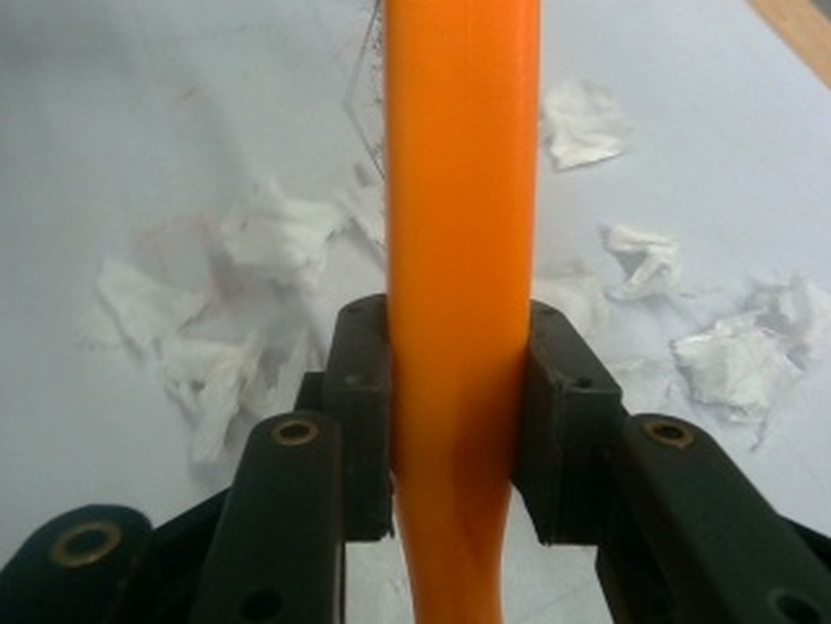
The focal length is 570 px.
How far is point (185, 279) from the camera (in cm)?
22.9
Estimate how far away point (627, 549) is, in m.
0.070
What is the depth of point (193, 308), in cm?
22.3
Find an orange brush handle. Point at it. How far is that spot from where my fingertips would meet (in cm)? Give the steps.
Where the fingertips would meet: at (441, 344), depth ~ 11.2 cm
Orange brush handle: at (460, 45), depth ~ 7.7 cm
Forward = object depth - fingertip depth = 7.7 - 11.2 = -3.5 cm
Right of the fingertips ~ 0.0 cm
Down from the fingertips ~ -4.3 cm
Straight-line distance = sqrt(forward**2 + right**2 + down**2) = sqrt((-3.5)**2 + 0.0**2 + (-4.3)**2) = 5.5 cm
